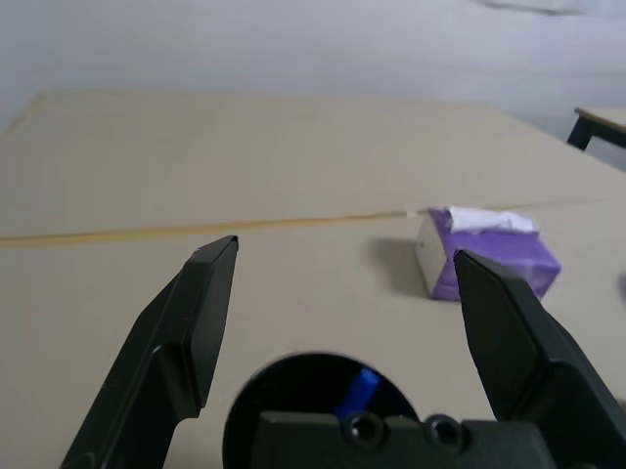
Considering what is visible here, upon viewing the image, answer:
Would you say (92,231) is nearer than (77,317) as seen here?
No

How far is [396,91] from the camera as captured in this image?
4.079ft

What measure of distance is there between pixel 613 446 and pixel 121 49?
1.097 m

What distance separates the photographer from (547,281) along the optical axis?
39.4cm

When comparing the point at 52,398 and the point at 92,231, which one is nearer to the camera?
the point at 52,398

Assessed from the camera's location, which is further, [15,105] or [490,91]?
[490,91]

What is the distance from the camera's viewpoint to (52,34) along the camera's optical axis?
84.9cm

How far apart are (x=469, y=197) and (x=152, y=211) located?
485mm

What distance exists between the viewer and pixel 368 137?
0.806m

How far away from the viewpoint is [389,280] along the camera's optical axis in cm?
43.2

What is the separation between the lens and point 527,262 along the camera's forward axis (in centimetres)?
38.4

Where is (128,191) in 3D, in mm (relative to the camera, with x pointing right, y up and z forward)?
(-249, 63, 523)

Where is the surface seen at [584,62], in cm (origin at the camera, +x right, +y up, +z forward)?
(106.8, 68.5, 148.3)

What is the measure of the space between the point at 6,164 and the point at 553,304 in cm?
74.0

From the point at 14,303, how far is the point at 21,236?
0.355 ft

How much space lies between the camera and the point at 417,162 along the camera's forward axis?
2.374ft

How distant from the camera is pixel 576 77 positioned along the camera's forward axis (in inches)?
59.42

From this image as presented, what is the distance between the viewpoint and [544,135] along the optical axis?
981mm

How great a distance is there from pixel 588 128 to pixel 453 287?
54.88 inches

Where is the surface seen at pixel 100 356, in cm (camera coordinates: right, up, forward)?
(-17.3, -9.8, 31.4)

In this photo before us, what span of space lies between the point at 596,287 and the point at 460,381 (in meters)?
0.264

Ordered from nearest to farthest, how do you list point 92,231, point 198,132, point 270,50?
point 92,231 < point 198,132 < point 270,50

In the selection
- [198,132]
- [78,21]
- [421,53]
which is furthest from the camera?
[421,53]
